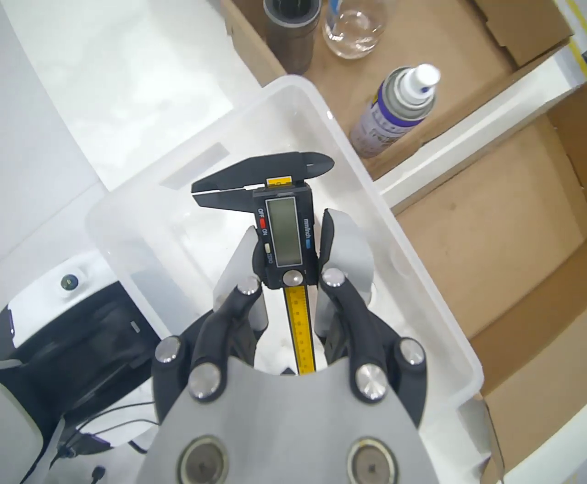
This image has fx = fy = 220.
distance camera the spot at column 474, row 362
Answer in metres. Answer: 0.171 m
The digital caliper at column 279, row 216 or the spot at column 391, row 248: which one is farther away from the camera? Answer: The spot at column 391, row 248
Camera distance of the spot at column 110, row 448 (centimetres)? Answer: 61.1 cm
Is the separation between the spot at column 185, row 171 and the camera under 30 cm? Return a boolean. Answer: True
